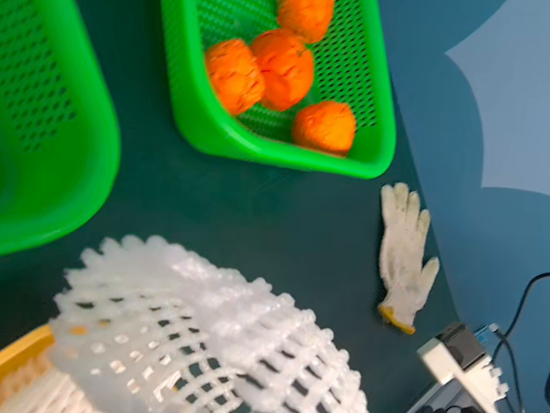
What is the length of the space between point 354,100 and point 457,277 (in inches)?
15.21

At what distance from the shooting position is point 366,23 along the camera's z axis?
498 mm

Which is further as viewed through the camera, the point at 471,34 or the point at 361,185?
the point at 471,34

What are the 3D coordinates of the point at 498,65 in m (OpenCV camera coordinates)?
(0.338, -0.195, 0.626)

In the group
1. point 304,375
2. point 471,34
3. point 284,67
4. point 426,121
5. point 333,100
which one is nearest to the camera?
point 304,375

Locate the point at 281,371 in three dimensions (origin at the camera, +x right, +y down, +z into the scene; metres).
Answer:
(0.002, 0.037, 0.097)

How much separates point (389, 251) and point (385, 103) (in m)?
0.193

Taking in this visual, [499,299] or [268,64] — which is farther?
[499,299]

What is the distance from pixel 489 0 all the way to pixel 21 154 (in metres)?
0.635

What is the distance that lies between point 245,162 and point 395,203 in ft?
0.844

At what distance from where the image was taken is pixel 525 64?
1.973 ft

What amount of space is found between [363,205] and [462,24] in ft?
1.062

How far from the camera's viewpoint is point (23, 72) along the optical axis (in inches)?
11.46

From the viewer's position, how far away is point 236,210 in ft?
1.427

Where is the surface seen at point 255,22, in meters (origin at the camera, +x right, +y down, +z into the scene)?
(-0.020, -0.191, 0.504)

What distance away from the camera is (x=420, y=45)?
706 mm

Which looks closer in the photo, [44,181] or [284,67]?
[44,181]

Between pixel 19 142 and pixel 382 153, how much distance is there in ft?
1.082

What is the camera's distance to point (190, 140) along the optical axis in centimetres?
40.6

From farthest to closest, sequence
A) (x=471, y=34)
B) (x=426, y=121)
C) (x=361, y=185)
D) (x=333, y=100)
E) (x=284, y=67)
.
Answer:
(x=426, y=121) > (x=471, y=34) > (x=361, y=185) > (x=333, y=100) > (x=284, y=67)

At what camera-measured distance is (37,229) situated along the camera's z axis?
0.232 meters

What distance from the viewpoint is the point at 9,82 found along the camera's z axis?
30.0 cm

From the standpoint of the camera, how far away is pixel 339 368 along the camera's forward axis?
10.3 centimetres
